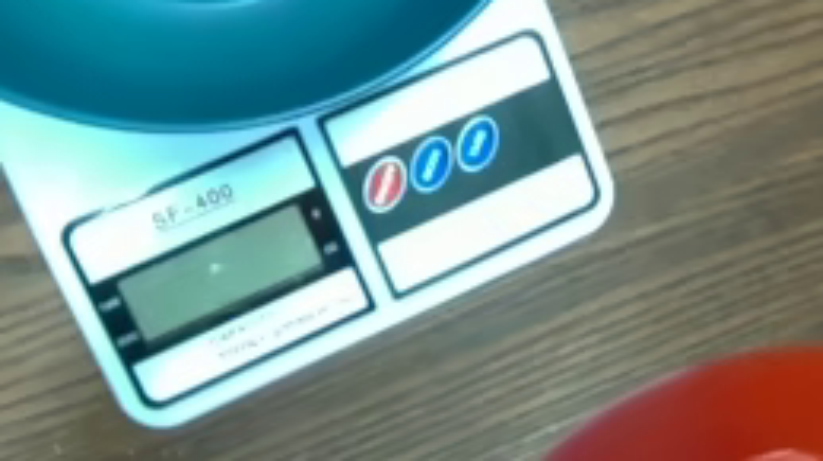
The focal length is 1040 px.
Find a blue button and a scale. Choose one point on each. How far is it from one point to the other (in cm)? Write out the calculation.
Blue button: at (478, 135), depth: about 29.2 cm
Scale: at (246, 246), depth: about 27.9 cm
Difference in the image plane: about 7.0 cm
Depth difference = 29.2 - 27.9 = 1.3 cm
Distance = sqrt(difference in the image plane^2 + depth difference^2) = sqrt(7.0^2 + 1.3^2) = 7.1 cm
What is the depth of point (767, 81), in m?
0.33
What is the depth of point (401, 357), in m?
0.31
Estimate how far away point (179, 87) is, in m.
0.23
